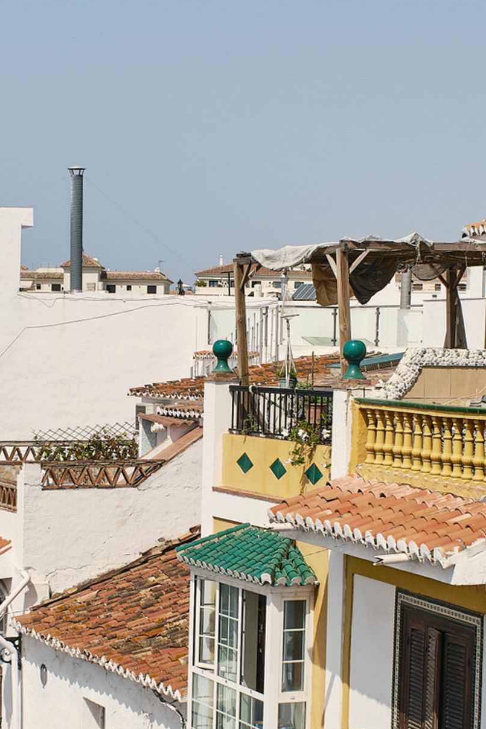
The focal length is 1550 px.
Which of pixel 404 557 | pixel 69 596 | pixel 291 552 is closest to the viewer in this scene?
pixel 404 557

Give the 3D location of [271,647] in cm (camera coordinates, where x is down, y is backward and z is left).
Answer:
(274, -1496, -28)

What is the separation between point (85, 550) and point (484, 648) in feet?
37.4

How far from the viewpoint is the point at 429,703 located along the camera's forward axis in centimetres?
1270

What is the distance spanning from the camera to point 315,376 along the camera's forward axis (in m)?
22.9

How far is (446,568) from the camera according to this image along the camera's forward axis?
1114cm

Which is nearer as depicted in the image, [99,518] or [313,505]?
[313,505]

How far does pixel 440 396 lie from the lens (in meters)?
16.6

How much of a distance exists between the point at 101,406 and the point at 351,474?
23.4 metres

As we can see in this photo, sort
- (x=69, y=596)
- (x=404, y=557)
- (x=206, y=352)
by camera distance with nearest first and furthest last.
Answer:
(x=404, y=557), (x=69, y=596), (x=206, y=352)

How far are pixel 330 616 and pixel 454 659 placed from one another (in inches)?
88.1

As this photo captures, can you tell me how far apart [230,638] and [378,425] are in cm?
323

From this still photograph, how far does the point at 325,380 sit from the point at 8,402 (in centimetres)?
1701

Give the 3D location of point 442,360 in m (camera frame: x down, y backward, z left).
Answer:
(-0.03, -16.32, -2.05)

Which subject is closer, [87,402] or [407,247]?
[407,247]

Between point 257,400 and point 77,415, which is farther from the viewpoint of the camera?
point 77,415

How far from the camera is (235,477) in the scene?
16.9 m

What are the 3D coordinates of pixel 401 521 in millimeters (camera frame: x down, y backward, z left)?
(1230, -12175, -1236)

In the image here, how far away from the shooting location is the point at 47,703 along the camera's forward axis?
21.4m

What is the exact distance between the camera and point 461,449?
40.8ft

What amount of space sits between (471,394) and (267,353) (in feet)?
54.4

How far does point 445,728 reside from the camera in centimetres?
1254

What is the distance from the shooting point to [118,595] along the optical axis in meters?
21.6
